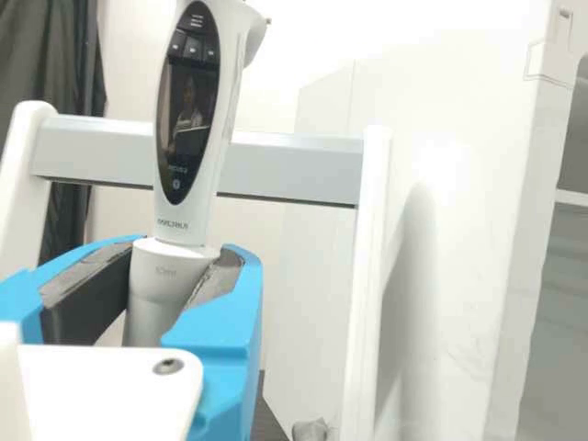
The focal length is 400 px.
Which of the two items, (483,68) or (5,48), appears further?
(5,48)

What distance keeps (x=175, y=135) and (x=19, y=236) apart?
0.27 metres

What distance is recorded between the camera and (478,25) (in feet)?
0.90

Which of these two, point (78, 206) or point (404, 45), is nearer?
point (404, 45)

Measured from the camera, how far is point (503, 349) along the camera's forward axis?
0.25 m

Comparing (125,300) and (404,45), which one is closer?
(125,300)

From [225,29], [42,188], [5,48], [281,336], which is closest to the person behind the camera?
[225,29]

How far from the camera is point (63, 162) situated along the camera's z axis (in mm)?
309

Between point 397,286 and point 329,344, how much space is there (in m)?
0.12

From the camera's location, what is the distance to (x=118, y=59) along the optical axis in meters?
1.11

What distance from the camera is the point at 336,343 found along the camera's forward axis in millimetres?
397

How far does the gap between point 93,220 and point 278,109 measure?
0.61m

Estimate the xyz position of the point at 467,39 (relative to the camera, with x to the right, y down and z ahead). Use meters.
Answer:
(0.117, -0.126, 0.281)

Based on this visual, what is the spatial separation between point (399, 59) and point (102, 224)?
40.24 inches

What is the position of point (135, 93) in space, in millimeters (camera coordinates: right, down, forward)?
(-446, -350, 1112)

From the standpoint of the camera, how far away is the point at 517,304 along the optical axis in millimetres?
251

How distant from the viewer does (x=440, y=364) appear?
0.29 meters

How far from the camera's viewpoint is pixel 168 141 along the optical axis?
0.11 metres

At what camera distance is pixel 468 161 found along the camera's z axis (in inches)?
10.81

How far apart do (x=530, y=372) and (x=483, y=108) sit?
407 mm

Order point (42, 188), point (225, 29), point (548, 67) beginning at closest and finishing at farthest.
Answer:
1. point (225, 29)
2. point (548, 67)
3. point (42, 188)

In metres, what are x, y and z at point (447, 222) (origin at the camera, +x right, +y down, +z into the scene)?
(0.107, 0.002, 0.287)

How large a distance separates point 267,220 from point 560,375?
0.75 m
